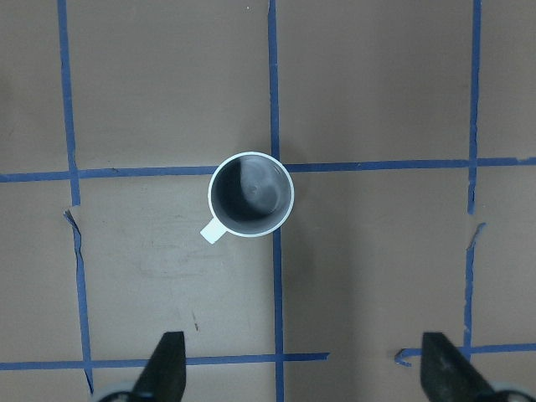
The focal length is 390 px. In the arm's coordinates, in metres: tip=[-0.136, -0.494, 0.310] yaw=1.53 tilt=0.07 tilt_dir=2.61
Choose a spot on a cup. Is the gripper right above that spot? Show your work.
Cup: at (249, 188)
Going straight down, the gripper lands at: (274, 236)
Offset right in the image ≈ -0.028 m
Offset up in the image ≈ 0.060 m
Image right, in the arm's axes = (cos(yaw), sin(yaw)) = (cos(1.53), sin(1.53)) = (0.041, 0.999)
Image up, in the arm's axes = (-sin(yaw), cos(yaw)) = (-0.999, 0.041)
Move = offset right · image right + offset up · image up = -0.028 · (0.041, 0.999) + 0.060 · (-0.999, 0.041) = (-0.061, -0.026) m
Goal = tip + move = (-0.136, -0.494) + (-0.061, -0.026) = (-0.197, -0.520) m
Distance to move = √((-0.061)² + (-0.026)²) = 0.066 m
Lined up (within 0.02 m)? 0.066 ≥ 0.02, so no
